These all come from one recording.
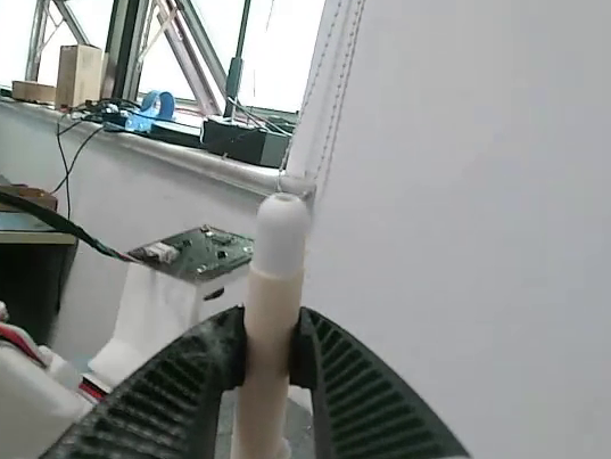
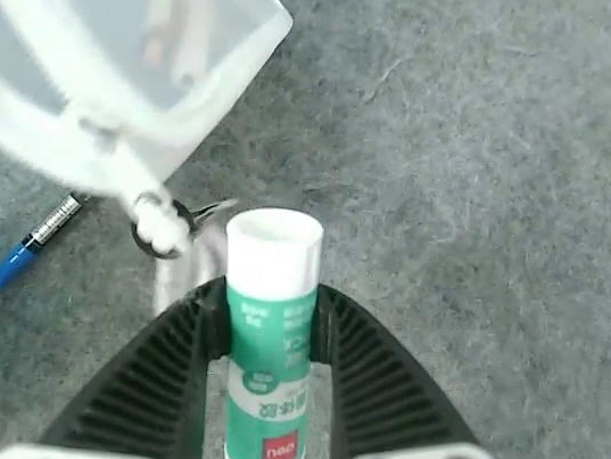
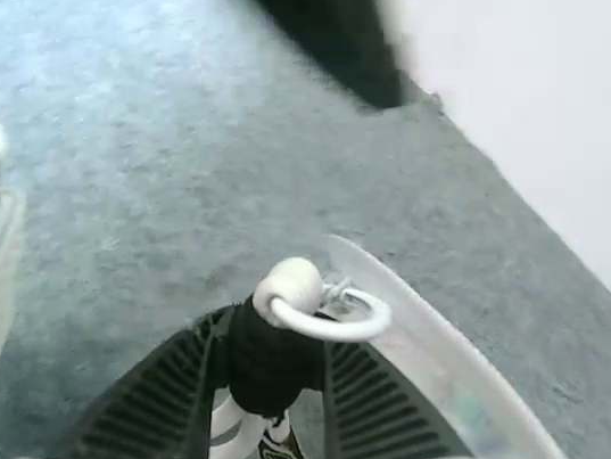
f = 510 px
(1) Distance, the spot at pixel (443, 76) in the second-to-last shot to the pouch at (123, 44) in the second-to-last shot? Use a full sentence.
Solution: The distance of the spot at pixel (443, 76) in the second-to-last shot from the pouch at (123, 44) in the second-to-last shot is about 18.0 cm.
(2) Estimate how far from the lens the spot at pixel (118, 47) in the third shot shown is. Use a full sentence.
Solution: The picture puts the spot at pixel (118, 47) in the third shot shown at a depth of 41.1 cm.
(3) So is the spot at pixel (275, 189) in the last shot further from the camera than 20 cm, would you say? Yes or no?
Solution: yes
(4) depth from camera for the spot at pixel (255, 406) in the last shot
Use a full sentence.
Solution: The depth at the spot at pixel (255, 406) in the last shot is 12.1 cm.
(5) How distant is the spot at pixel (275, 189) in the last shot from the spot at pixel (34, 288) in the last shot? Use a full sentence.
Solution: The real-world distance between the spot at pixel (34, 288) in the last shot and the spot at pixel (275, 189) in the last shot is approximately 17.0 cm.
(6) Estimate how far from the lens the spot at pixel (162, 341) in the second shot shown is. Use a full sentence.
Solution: The spot at pixel (162, 341) in the second shot shown is at a depth of 10.6 cm.
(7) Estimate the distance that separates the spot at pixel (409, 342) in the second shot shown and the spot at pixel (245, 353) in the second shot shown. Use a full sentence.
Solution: Taking depth into account, the spot at pixel (409, 342) in the second shot shown and the spot at pixel (245, 353) in the second shot shown are 19.6 cm apart.
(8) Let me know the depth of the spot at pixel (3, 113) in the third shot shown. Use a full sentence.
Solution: The distance between the lens and the spot at pixel (3, 113) in the third shot shown is 33.0 cm.
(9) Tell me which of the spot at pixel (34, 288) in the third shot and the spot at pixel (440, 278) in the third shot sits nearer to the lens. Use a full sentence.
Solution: Of the two, the spot at pixel (34, 288) in the third shot and the spot at pixel (440, 278) in the third shot, the one nearest the camera is the spot at pixel (34, 288) in the third shot.
